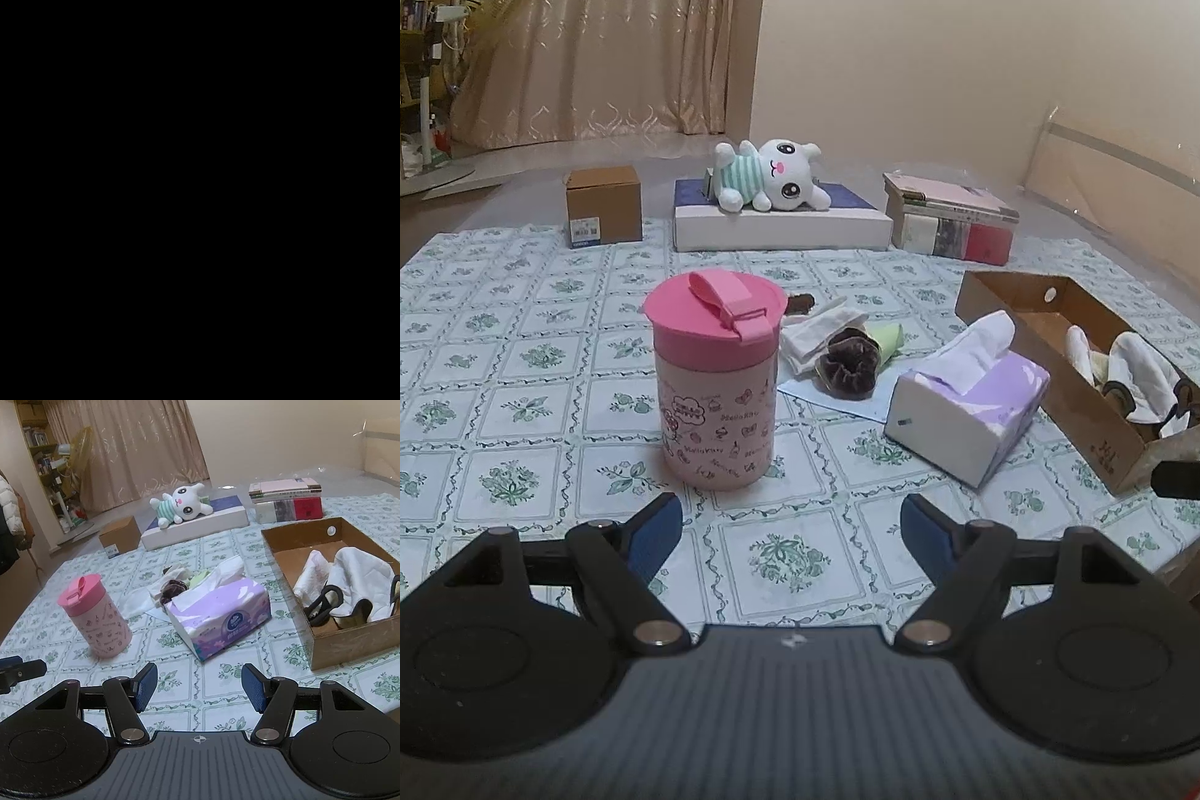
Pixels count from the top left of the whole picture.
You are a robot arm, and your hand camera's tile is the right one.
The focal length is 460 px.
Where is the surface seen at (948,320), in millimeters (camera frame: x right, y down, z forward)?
(195, -103, 574)

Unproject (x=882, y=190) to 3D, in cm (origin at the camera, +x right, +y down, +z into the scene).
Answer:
(21.6, -54.7, 110.9)

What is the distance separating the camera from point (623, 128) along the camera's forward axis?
1.767 m

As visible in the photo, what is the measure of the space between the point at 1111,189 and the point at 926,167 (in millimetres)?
716

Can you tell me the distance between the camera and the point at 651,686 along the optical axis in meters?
0.049

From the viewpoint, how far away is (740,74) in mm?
1416

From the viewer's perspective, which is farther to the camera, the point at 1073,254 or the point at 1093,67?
the point at 1093,67

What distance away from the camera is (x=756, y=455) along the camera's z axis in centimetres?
32.5

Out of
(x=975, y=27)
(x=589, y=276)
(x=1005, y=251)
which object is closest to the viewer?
(x=589, y=276)

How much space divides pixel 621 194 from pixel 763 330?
1.747ft

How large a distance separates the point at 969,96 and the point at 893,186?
43.30 inches

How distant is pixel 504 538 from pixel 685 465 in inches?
9.46

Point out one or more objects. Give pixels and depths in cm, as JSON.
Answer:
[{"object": "table", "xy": [496, 381], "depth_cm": 37.7}, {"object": "pink cup", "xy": [716, 381], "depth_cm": 27.1}]

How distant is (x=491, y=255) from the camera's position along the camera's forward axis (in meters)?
0.597

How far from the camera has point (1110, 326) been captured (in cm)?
53.8

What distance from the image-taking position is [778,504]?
324 millimetres

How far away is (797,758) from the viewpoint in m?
0.039

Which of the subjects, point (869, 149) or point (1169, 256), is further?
point (869, 149)
